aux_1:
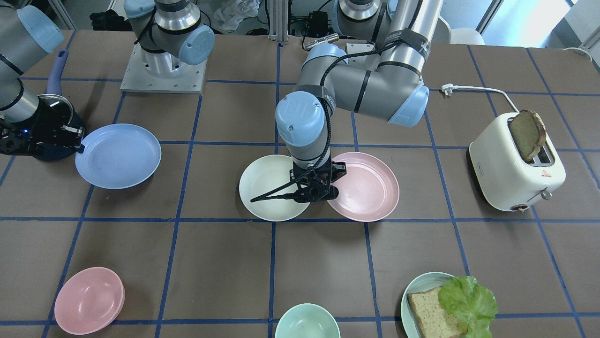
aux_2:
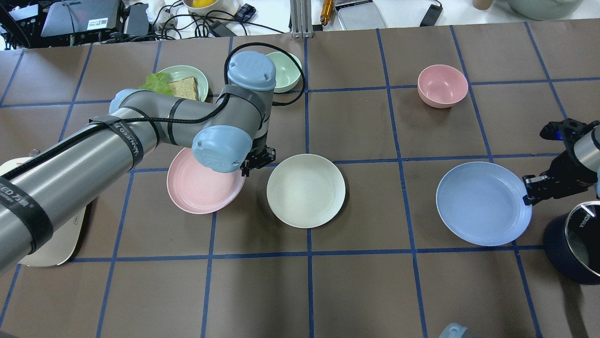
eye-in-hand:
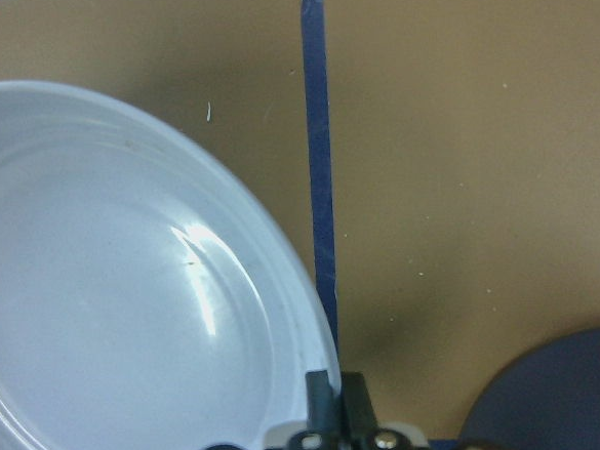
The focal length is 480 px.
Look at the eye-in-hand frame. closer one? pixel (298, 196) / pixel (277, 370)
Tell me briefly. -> It's pixel (277, 370).
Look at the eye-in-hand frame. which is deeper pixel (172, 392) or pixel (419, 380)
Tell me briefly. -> I think pixel (419, 380).
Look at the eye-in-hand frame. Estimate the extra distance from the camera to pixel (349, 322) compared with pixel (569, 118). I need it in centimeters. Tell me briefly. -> by 3 centimetres
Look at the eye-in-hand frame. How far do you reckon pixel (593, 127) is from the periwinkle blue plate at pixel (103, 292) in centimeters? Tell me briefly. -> I get 21 centimetres.
